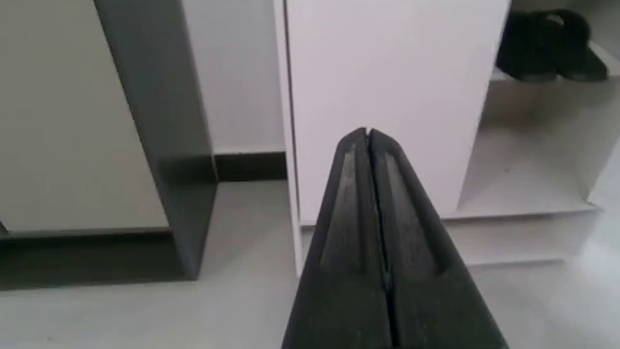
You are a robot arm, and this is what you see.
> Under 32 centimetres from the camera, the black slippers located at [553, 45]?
Nope
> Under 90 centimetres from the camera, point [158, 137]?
Yep
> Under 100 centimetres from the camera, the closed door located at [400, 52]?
Yep
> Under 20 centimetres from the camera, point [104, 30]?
Nope
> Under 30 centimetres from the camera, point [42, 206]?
Nope
